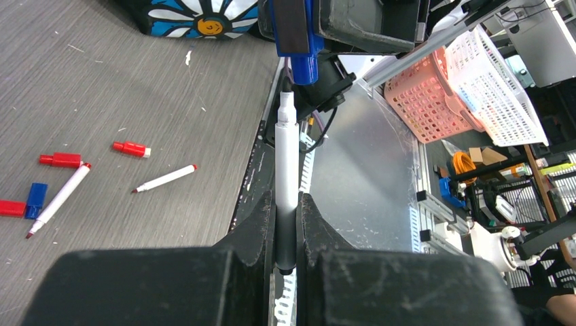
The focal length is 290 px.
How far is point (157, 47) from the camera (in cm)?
43.2
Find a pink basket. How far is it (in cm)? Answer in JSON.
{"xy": [430, 109], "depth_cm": 82.7}
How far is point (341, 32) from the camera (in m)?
0.091
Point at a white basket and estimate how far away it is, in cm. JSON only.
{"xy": [483, 81], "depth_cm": 72.3}
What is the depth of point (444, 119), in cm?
83.3
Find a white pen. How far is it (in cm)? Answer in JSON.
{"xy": [187, 170], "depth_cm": 38.8}
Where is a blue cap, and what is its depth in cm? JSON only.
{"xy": [37, 196], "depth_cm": 27.5}
